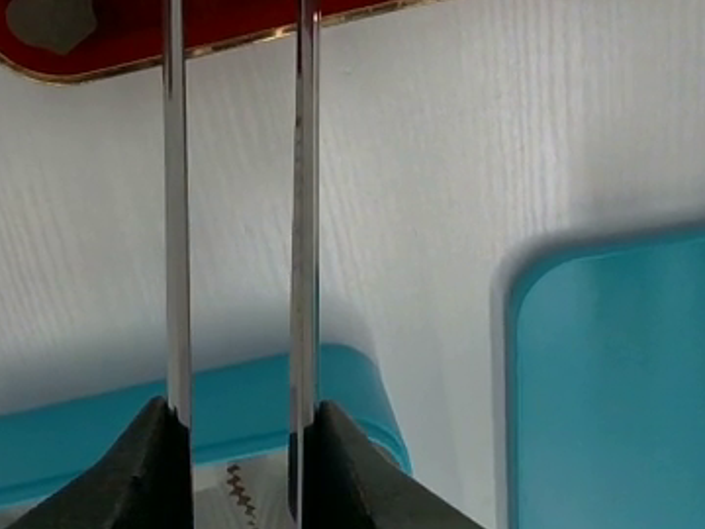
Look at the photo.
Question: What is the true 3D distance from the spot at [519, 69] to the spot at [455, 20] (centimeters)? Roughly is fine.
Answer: approx. 3 cm

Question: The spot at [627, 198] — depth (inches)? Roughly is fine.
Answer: approx. 11 in

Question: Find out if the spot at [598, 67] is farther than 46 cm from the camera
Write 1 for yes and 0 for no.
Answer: 0

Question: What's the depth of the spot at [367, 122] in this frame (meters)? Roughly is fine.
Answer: approx. 0.26 m

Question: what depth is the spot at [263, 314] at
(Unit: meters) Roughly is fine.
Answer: approx. 0.28 m

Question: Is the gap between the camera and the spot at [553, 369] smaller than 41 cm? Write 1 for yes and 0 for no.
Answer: 1

